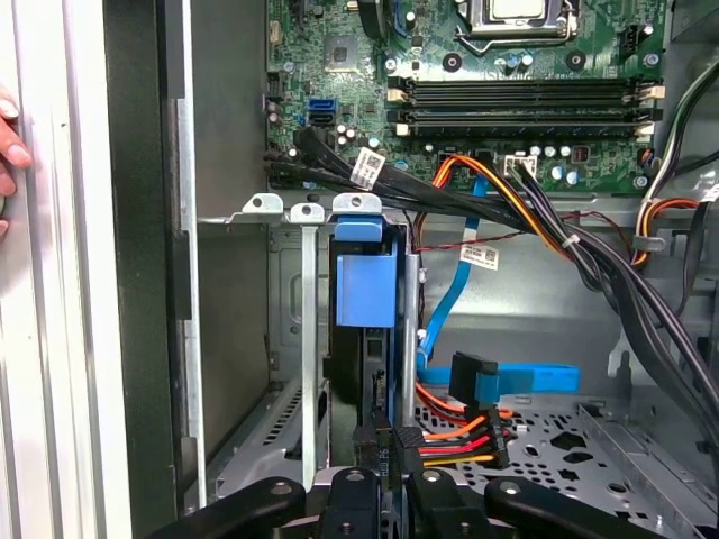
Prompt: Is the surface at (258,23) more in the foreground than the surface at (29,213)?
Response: yes

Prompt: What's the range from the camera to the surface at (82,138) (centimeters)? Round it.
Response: 34

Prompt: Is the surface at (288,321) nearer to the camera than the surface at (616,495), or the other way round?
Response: surface at (616,495)

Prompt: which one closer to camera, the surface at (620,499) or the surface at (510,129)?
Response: surface at (620,499)

